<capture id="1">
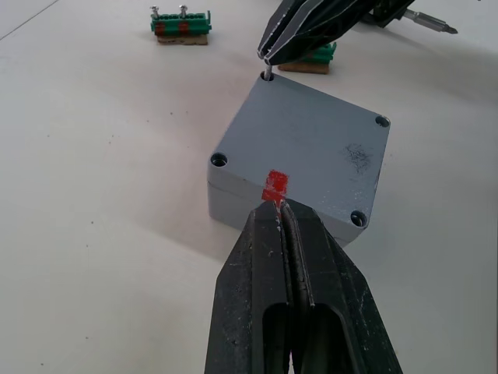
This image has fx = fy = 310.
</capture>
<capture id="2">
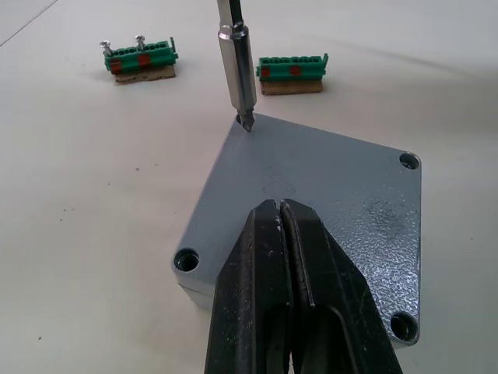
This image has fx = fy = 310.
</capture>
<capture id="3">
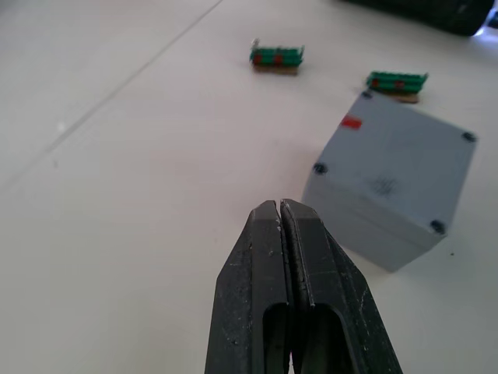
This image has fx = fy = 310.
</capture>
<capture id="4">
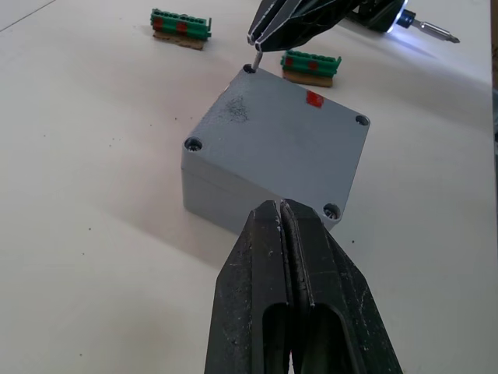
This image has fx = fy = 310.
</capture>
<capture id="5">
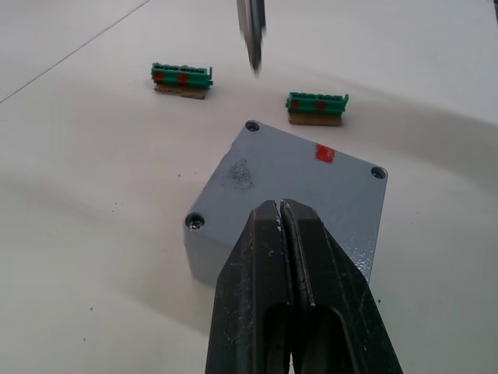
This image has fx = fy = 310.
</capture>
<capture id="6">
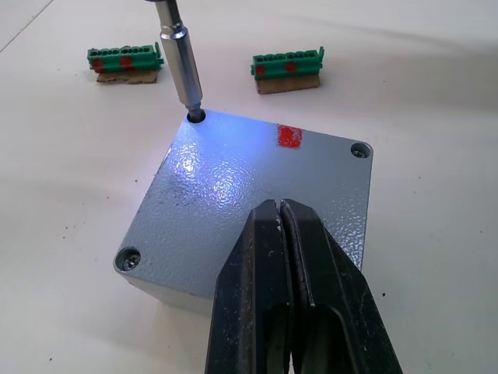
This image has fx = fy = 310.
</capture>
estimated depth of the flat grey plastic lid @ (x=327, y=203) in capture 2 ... 0.111 m
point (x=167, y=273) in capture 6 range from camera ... 0.092 m
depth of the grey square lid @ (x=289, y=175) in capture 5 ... 0.139 m
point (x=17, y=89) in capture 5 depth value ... 0.235 m
